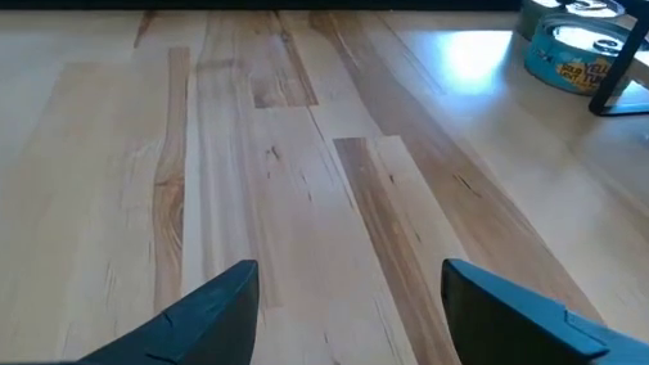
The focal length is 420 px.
In order to align with the can at (575, 48), should the arm translate left or right? Format: JSON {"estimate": "right"}
Q: Based on the wrist camera image, which vertical direction must the end effector shift to point directly at the can at (575, 48)? Format: JSON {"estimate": "up"}
How far does the TCP still need to travel forward to reach the level of the can at (575, 48) (cm)? Format: JSON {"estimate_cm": 24.5}
